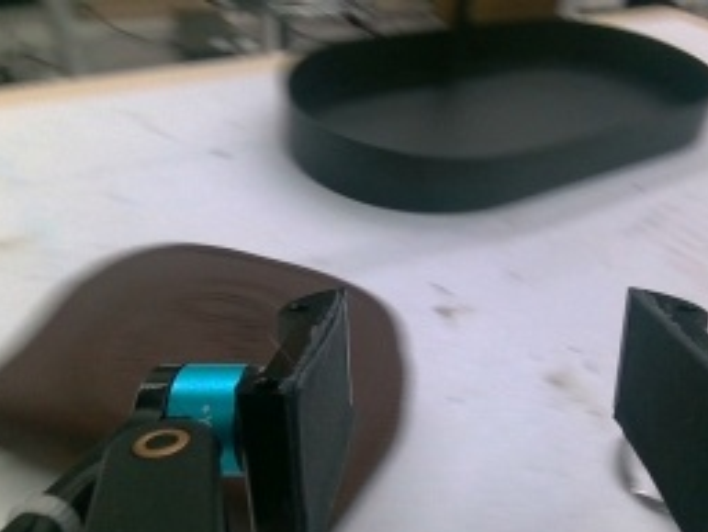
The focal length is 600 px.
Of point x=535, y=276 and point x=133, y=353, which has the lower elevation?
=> It's point x=535, y=276.
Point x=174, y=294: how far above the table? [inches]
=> It's 1.1 in up.
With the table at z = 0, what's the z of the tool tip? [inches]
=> The drop is 3.1 in.
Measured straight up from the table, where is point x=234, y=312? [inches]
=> Its height is 1.1 in.
